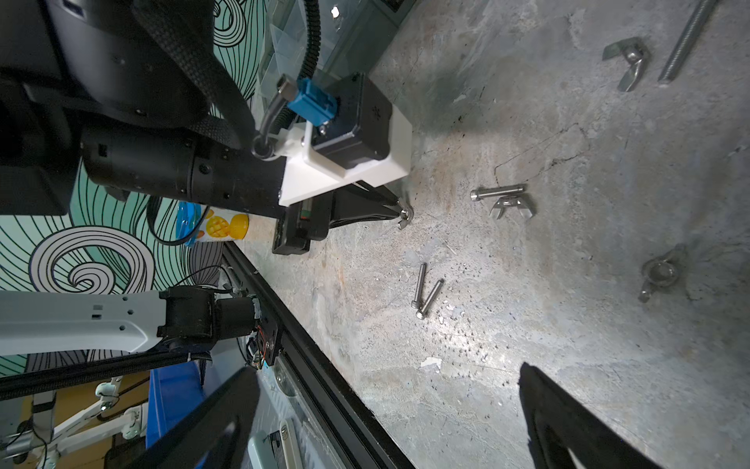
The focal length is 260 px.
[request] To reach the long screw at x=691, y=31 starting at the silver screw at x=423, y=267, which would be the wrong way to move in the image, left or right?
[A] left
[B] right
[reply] [A] left
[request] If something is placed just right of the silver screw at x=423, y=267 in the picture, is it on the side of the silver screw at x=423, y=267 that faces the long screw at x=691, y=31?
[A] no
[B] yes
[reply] [B] yes
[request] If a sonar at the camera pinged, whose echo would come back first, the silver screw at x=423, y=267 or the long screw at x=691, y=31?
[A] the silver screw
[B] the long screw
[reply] [B] the long screw
